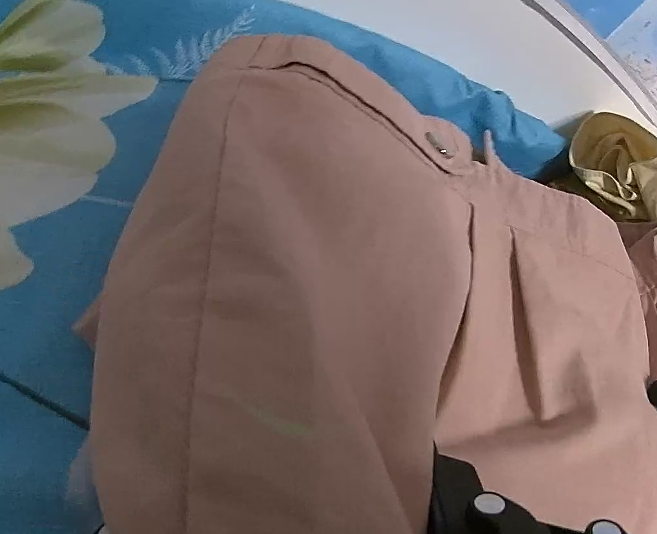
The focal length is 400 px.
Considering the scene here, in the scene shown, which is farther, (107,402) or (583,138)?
(583,138)

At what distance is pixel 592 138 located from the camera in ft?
0.97

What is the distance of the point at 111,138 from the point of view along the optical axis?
15.5cm

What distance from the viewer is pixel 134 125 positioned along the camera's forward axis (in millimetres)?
164

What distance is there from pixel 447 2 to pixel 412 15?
26mm

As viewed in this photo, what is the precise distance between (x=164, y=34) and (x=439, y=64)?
0.618ft

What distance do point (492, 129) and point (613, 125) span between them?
0.13m

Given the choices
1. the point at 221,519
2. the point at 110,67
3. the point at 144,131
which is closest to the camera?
the point at 221,519

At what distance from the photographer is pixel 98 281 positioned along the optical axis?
0.12 m

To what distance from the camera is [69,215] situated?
12.9 cm

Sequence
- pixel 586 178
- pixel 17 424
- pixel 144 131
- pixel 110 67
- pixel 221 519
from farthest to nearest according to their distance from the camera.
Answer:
1. pixel 586 178
2. pixel 110 67
3. pixel 144 131
4. pixel 17 424
5. pixel 221 519

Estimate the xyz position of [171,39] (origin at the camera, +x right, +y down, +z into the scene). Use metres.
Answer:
(-0.100, -0.149, 0.211)

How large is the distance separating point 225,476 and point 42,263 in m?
0.11

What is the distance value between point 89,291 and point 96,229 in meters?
0.03

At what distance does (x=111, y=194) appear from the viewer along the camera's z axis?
141mm

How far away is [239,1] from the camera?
205mm

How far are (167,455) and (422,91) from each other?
27.2cm

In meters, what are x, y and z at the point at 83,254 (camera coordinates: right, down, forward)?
(-0.087, -0.008, 0.123)

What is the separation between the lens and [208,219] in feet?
0.30

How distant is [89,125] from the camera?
0.15 meters

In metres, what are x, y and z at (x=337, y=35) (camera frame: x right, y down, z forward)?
(0.003, -0.153, 0.230)

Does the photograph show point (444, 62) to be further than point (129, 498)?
Yes
